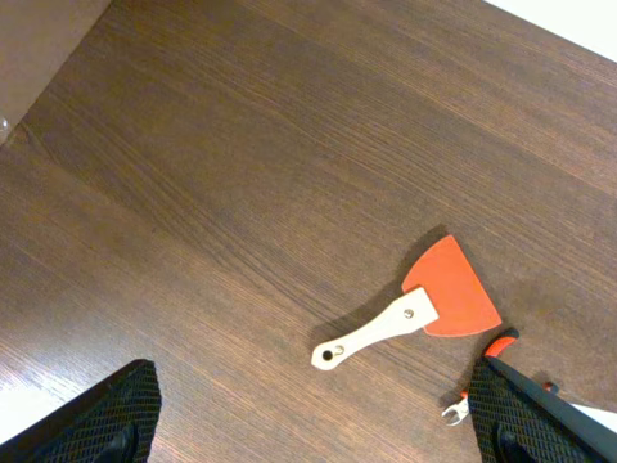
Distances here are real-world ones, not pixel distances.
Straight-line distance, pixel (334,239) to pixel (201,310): 15.6 centimeters.
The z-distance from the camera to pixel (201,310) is 43.2 centimeters.
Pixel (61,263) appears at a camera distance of 45.1 centimeters.
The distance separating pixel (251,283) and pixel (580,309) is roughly 33.5 centimeters.
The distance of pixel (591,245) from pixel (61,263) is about 56.1 centimeters.
